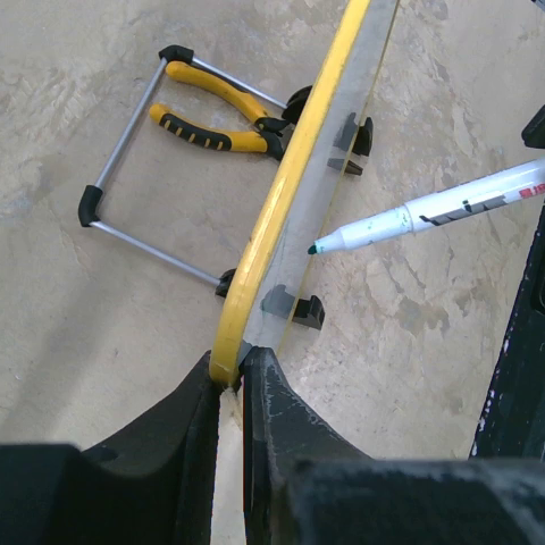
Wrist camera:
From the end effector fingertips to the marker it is 96 mm.
